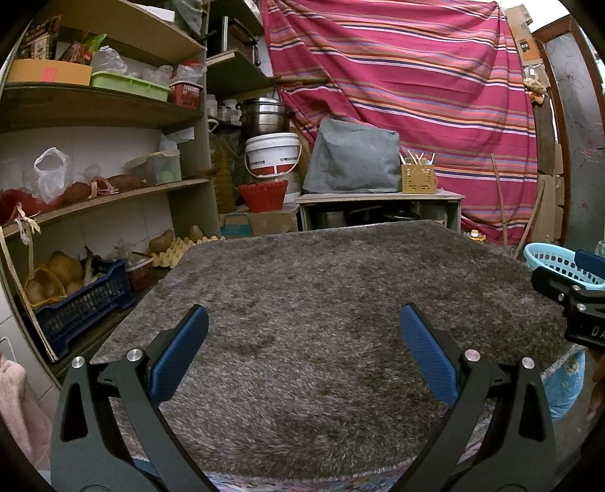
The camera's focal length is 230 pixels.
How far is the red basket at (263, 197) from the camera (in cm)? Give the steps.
Physical size: about 18.5 cm
Edges: (244, 199), (285, 194)
Apparent size = sqrt((285 - 244)^2 + (199 - 194)^2) = 41 px
Distance from the camera = focal length * physical size / apparent size = 230 * 18.5 / 41 = 103.8 cm
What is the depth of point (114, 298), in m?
0.44
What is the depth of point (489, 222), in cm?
120.1
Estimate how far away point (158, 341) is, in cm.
7.1
